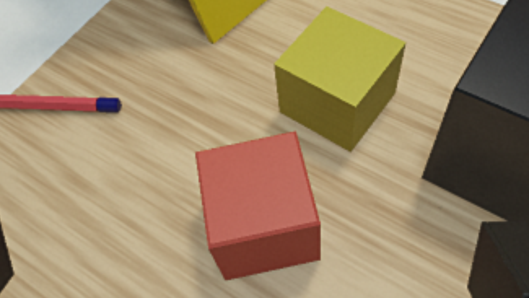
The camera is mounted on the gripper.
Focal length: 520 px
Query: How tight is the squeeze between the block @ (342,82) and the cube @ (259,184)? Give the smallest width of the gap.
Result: ~1 inch
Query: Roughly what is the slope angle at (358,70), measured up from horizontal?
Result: ~0°
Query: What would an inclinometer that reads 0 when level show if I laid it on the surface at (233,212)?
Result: ~0°
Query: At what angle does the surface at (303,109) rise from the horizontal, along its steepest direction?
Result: ~90°
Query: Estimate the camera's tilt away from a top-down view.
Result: ~31°
